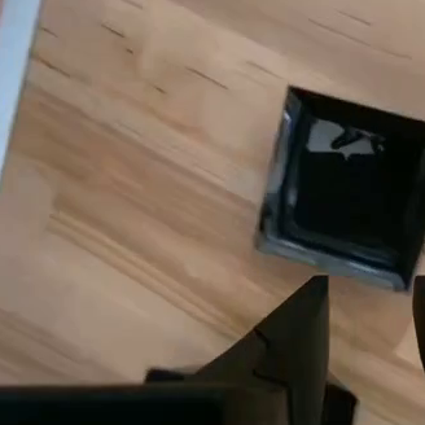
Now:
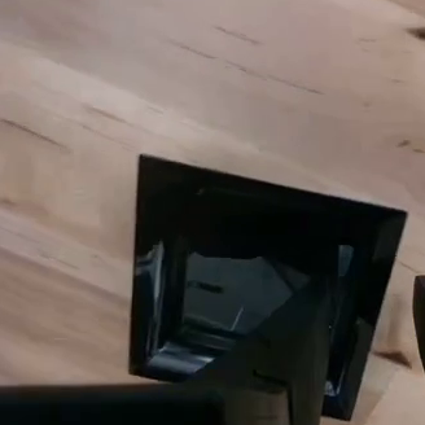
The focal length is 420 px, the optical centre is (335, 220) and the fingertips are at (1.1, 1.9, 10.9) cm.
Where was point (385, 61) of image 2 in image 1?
out of view
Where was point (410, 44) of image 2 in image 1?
out of view
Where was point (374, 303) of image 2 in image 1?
out of view
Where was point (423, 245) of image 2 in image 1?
out of view
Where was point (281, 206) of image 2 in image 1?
[375, 135]
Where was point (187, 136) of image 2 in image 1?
[312, 84]
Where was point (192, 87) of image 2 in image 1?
[320, 51]
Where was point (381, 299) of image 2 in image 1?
out of view
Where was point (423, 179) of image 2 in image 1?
out of view
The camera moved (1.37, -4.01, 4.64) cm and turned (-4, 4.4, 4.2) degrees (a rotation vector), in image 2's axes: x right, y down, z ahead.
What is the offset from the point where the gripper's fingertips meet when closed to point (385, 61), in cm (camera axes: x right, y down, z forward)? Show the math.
In image 1: out of view, so can't triangulate
Depth by eye ~ 10.0 cm
Right of the camera = (x - centre x) * depth / focal length = (385 - 335) * 10.0 / 420 = 1.2 cm
Down from the camera = (y - centre y) * depth / focal length = (61 - 220) * 10.0 / 420 = -3.8 cm
Offset = (right, down, depth) - fingertips = (1.2, -3.8, 10.0) - (1.1, 1.9, 10.9) = (0.1, -5.7, -0.9) cm
Between the fingers? no
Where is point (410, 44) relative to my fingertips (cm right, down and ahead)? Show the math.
In image 1: out of view, so can't triangulate
Depth by eye ~ 9.9 cm
Right of the camera = (x - centre x) * depth / focal length = (410 - 335) * 9.9 / 420 = 1.8 cm
Down from the camera = (y - centre y) * depth / focal length = (44 - 220) * 9.9 / 420 = -4.1 cm
Offset = (right, down, depth) - fingertips = (1.8, -4.1, 9.9) - (1.1, 1.9, 10.9) = (0.7, -6.0, -1.0) cm
Between the fingers? no
